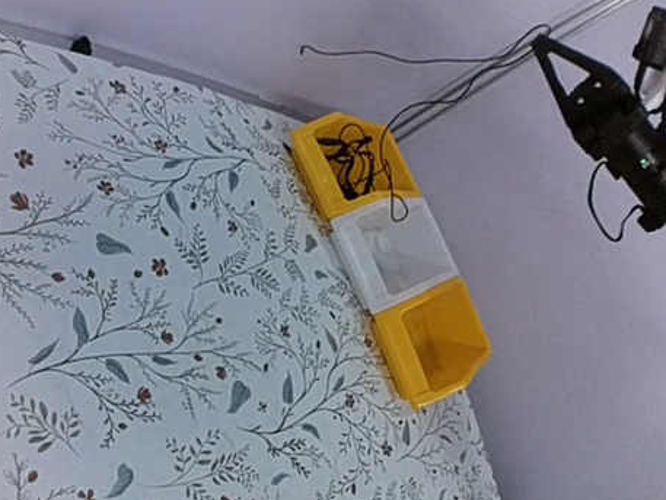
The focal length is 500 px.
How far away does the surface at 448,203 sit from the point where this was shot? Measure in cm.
83.5 cm
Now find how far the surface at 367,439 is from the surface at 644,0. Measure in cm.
77.6 cm
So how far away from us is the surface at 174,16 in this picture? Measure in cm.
47.4 cm
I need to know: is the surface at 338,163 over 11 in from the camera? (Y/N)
Y
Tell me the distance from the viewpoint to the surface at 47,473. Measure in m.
0.245 m
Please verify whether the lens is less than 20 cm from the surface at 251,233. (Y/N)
N
